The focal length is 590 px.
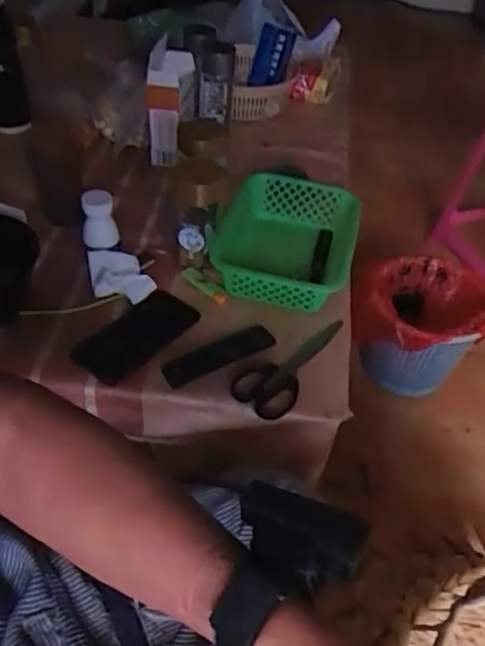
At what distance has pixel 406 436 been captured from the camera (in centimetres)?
122.0

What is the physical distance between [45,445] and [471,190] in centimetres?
164.5

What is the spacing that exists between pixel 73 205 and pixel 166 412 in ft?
1.181

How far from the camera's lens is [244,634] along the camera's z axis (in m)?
0.269

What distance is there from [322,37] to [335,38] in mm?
38

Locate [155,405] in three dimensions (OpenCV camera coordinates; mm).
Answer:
(-103, 99, 692)

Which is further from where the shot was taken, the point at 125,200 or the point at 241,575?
the point at 125,200

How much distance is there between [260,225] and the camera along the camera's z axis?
929 millimetres

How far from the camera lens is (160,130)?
1.009 m

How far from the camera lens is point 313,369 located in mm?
733

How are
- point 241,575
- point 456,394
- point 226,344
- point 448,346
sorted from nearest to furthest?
point 241,575, point 226,344, point 448,346, point 456,394

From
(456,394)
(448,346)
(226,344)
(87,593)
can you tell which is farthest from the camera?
(456,394)

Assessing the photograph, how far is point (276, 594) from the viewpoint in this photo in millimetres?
276

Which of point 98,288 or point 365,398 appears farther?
point 365,398

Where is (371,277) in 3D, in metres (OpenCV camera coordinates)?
(0.247, -0.085, 1.149)

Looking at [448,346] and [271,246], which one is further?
[448,346]

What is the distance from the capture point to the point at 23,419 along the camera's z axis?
33.8 cm

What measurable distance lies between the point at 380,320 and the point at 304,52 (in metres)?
0.630

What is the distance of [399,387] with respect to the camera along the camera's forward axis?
1.247m

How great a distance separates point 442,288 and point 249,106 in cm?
53.2

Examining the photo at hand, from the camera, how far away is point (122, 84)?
3.463 ft

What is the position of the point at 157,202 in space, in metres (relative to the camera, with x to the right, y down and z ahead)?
(-0.133, -0.186, 0.937)

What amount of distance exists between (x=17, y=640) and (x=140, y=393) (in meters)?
0.324
